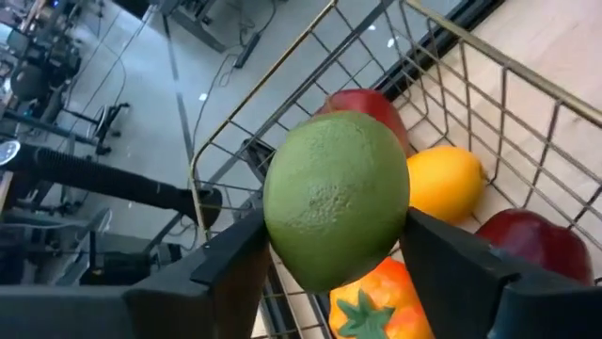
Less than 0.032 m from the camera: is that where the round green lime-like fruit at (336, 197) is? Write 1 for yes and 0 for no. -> 0
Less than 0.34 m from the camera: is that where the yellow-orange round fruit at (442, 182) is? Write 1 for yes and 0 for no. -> 1
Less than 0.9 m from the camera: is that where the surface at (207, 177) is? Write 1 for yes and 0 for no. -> 0
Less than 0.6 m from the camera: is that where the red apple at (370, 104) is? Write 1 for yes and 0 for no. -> 1
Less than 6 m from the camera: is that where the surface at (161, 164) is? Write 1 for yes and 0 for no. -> 1
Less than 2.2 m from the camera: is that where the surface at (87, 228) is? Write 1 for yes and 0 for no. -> 0
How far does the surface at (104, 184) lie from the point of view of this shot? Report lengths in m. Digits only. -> 1.43
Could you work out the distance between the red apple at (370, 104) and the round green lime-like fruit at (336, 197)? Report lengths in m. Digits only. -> 0.18
